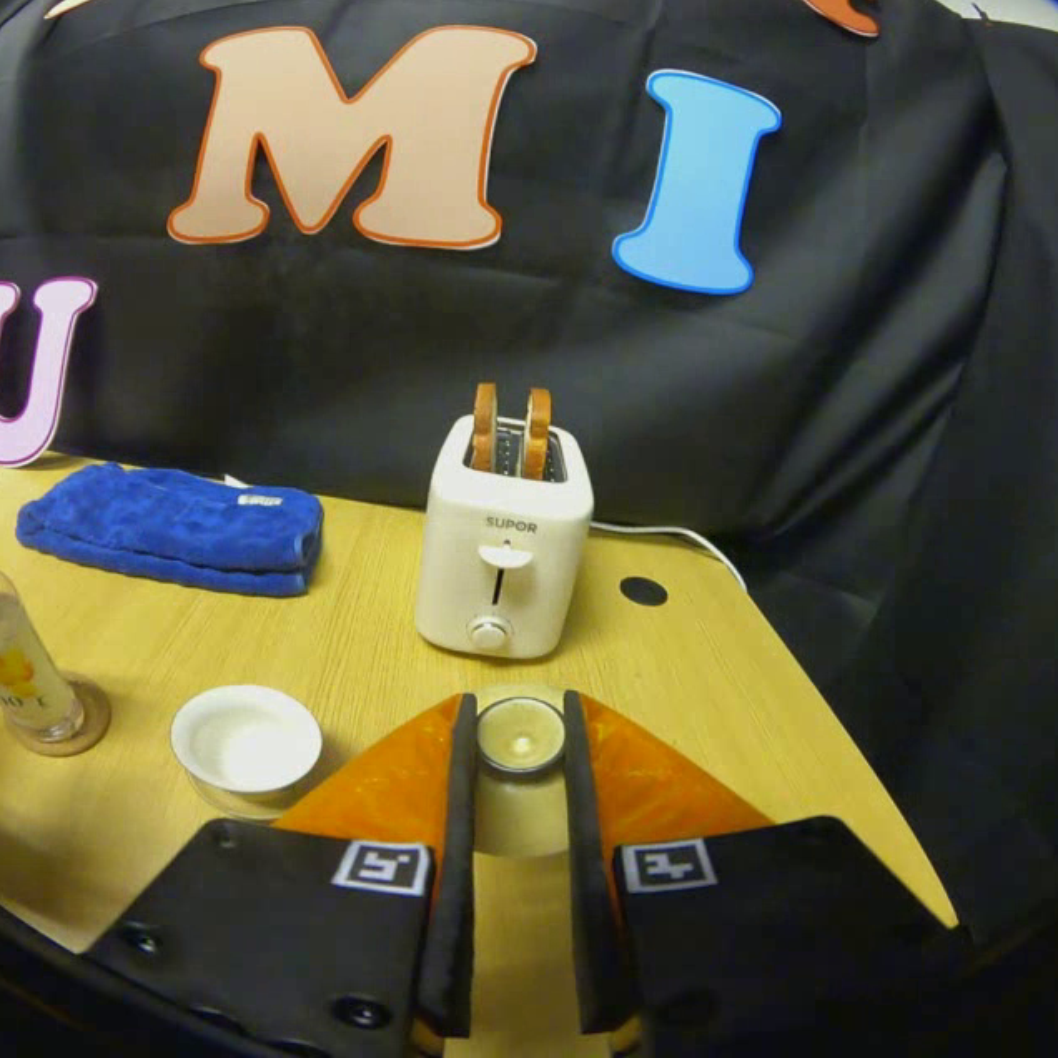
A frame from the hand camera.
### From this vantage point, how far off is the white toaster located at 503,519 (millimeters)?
Approximately 373 mm.

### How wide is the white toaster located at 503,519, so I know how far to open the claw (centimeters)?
Approximately 11.6 cm.

